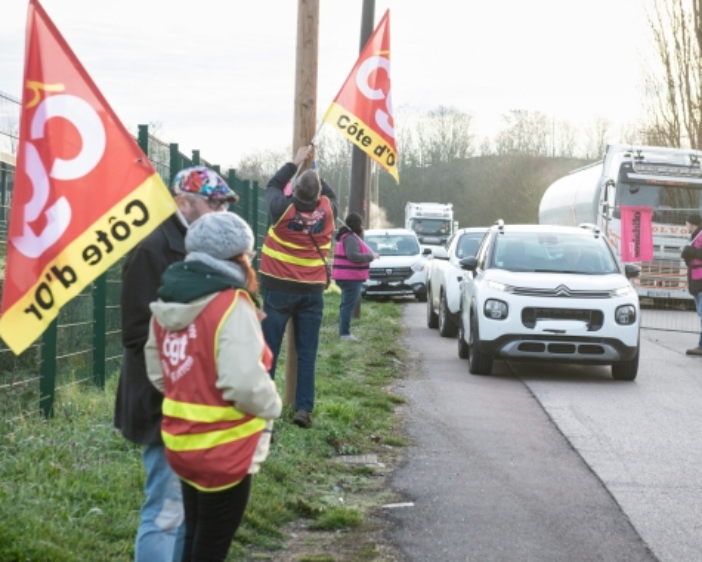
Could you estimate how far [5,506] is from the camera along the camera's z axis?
5.87 metres

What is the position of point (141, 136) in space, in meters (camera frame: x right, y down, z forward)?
(-1.76, -1.21, 10.68)

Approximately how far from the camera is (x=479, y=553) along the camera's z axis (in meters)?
6.14

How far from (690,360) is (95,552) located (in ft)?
40.6

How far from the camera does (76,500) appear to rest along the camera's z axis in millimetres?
6262

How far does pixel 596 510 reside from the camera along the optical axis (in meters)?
7.13

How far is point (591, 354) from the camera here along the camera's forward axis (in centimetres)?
1366

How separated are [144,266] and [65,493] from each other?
185 centimetres

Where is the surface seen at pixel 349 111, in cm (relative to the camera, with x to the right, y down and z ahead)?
(-1, -136, 1017)

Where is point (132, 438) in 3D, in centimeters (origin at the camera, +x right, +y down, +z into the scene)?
(-83, 59, 482)

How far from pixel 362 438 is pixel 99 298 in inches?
96.9

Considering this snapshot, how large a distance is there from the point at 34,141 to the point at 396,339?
46.6 feet

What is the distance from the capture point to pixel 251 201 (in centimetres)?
1966

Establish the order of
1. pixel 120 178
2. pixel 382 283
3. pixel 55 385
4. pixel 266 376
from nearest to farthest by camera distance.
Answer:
pixel 266 376, pixel 120 178, pixel 55 385, pixel 382 283

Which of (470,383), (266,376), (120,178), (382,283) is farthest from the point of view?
(382,283)

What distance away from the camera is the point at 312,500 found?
7274 mm

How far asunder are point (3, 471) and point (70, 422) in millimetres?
1767

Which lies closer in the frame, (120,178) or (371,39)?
(120,178)

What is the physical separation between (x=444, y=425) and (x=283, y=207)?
2.41 m

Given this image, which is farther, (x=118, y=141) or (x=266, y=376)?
(x=118, y=141)

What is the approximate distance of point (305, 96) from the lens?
1001 cm

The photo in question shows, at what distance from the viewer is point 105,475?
6.75m

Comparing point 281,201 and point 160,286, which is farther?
point 281,201
